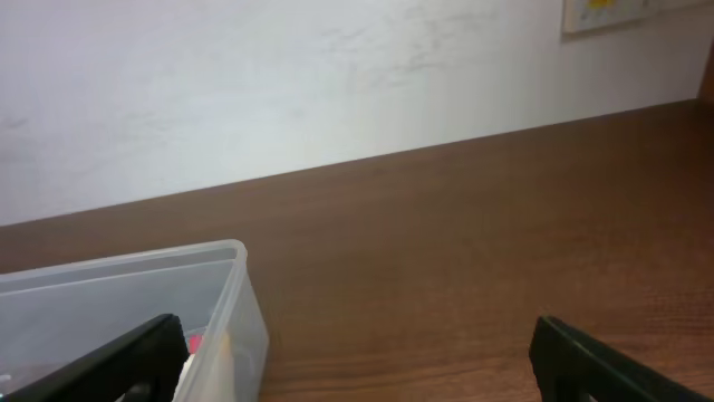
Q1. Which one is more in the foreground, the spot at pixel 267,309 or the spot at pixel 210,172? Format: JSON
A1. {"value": "spot at pixel 267,309"}

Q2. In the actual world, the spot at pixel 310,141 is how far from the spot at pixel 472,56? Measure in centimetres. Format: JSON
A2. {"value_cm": 29.1}

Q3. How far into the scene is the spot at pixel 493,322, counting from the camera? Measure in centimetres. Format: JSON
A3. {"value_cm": 29.2}

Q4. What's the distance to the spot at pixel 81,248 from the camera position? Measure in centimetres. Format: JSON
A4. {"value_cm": 53.3}

